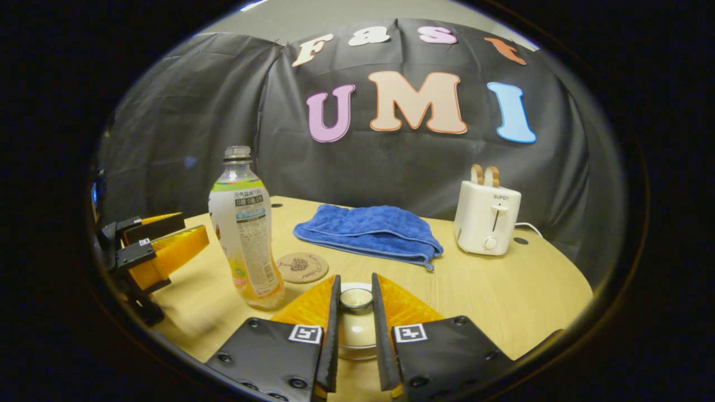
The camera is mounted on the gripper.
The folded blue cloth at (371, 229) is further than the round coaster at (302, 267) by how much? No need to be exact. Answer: about 11 centimetres
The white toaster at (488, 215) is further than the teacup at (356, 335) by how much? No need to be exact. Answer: about 22 centimetres
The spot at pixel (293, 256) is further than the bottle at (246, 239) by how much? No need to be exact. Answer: about 17 centimetres
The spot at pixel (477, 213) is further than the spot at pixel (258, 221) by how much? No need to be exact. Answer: about 18 centimetres
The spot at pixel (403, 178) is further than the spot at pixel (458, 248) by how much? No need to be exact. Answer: about 32 centimetres
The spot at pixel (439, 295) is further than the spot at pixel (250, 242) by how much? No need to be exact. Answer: about 8 centimetres
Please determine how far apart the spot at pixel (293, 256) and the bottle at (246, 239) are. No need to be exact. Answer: about 19 centimetres
